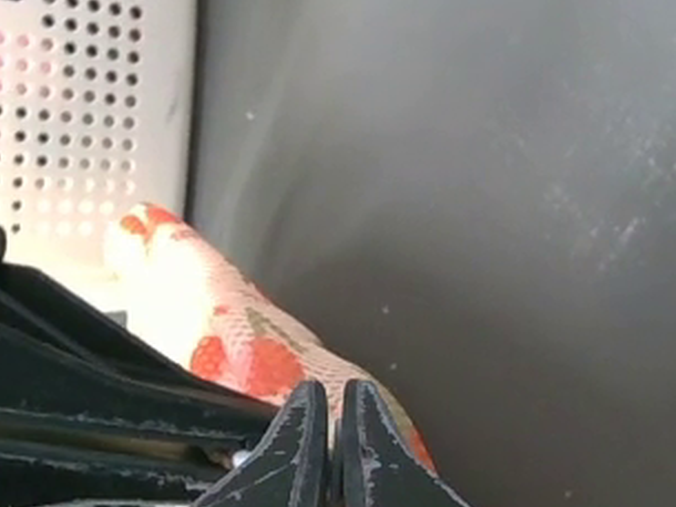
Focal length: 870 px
How far is the point at column 442, row 189 located from the point at column 506, row 483? In cm, please.
10.3 cm.
How far is the point at column 213, row 497 located from the point at column 83, row 364? In cm, please.
6.4 cm.
How far is the point at column 670, row 361 located from the point at column 185, row 209? In cm, please.
28.8 cm.
Depth reading at the point at column 637, row 129? In cm, please.
24.2 cm.
